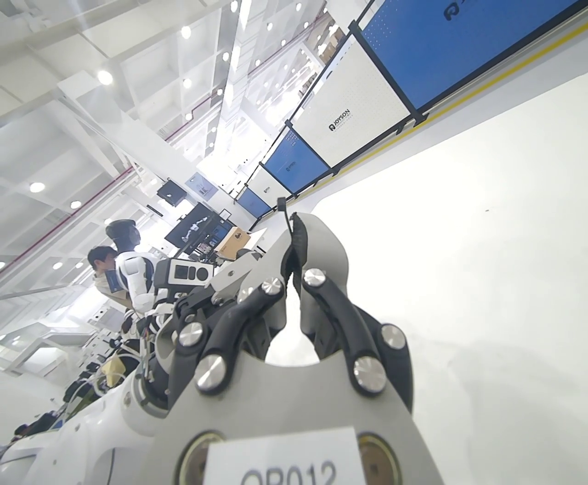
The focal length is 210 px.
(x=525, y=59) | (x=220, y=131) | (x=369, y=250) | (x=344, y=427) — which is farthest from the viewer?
(x=220, y=131)

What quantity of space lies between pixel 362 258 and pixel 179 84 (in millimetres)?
5178

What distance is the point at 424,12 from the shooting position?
1.417 m

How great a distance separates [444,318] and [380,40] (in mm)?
2193

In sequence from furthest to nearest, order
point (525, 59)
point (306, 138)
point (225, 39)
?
1. point (225, 39)
2. point (306, 138)
3. point (525, 59)

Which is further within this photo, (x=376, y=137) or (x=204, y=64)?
(x=204, y=64)

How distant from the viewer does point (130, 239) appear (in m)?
1.392

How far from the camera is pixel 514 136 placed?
0.923 feet

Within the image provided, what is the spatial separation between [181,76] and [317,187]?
3.333 m

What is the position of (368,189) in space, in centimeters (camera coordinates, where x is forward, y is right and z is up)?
(50.9, 15.0, 9.3)

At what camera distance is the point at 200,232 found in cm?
293.0

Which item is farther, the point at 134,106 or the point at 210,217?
the point at 134,106

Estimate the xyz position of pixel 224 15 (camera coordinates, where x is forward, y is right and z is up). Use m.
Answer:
(3.655, -1.482, 3.781)

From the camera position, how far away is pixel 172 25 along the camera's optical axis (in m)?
3.057

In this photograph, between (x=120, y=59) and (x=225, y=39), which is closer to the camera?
(x=120, y=59)

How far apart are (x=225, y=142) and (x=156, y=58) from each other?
2110mm

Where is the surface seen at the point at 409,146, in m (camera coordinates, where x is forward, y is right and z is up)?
(1.825, 0.905, 0.727)

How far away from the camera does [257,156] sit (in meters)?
5.366

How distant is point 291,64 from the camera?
5159 mm

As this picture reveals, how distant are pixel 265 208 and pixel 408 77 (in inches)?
129.13

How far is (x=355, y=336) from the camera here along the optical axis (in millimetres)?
64

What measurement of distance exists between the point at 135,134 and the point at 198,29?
2128 mm

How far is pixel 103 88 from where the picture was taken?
2665 millimetres
